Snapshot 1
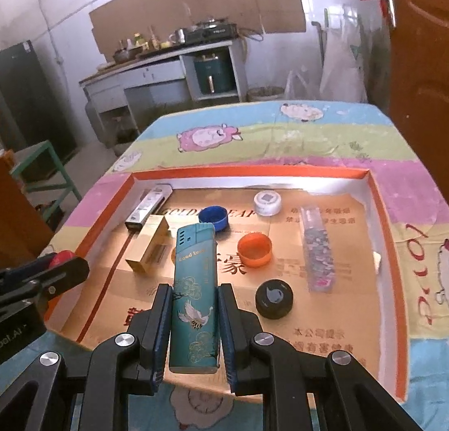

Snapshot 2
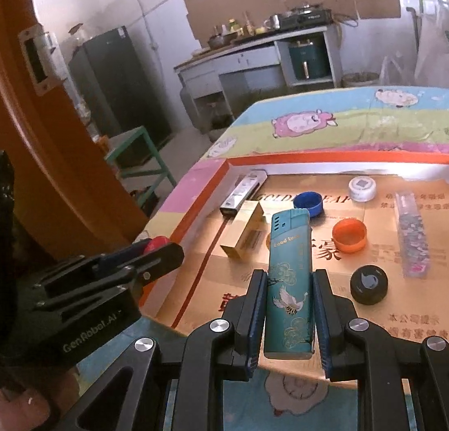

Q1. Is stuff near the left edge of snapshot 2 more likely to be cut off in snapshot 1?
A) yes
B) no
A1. A

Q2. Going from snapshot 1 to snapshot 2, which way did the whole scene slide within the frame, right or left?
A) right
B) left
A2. A

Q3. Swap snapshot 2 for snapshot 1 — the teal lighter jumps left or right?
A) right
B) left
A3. B

